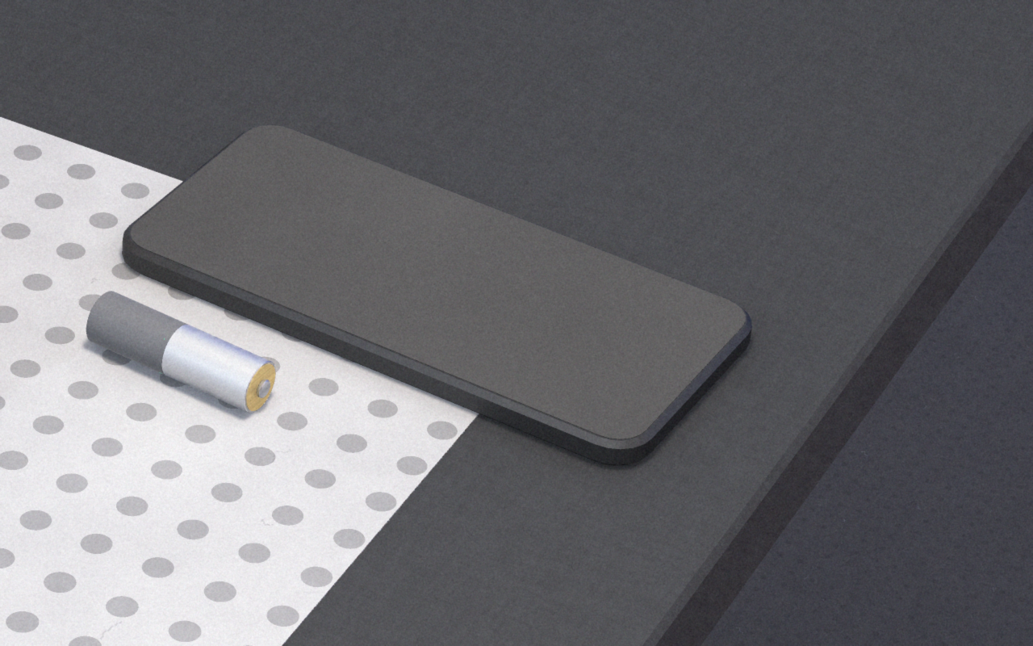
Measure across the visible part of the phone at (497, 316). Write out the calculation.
True size ≈ 15.9 cm
Edges: (173, 189), (702, 396)
Apparent size = sqrt((702 - 173)^2 + (396 - 189)^2) = 568 px
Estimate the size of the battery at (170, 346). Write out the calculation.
True size ≈ 5.3 cm
Edges: (90, 311), (270, 391)
Apparent size = sqrt((270 - 90)^2 + (391 - 311)^2) = 197 px
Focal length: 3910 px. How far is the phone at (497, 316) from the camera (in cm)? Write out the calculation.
Distance from the camera = focal length * true size / apparent size = 3910 * 15.9 / 568 = 109.5 cm
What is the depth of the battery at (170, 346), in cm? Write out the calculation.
Distance from the camera = focal length * true size / apparent size = 3910 * 5.3 / 197 = 105.2 cm
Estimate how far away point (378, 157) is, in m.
1.099
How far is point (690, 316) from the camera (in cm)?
103.5
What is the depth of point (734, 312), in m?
1.038
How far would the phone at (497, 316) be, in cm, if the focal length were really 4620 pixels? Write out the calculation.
Distance from the camera = focal length * true size / apparent size = 4620 * 15.9 / 568 = 129.3 cm
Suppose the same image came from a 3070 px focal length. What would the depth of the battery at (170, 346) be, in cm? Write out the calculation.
Distance from the camera = focal length * true size / apparent size = 3070 * 5.3 / 197 = 82.6 cm
